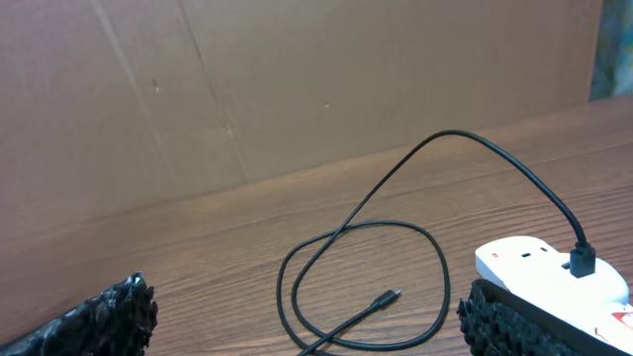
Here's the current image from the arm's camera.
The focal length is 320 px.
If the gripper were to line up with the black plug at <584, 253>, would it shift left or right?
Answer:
right
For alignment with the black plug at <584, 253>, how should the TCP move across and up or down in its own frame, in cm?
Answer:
17.5 centimetres to the right, 6.0 centimetres down
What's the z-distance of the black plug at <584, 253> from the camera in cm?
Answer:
approx. 20.7 centimetres
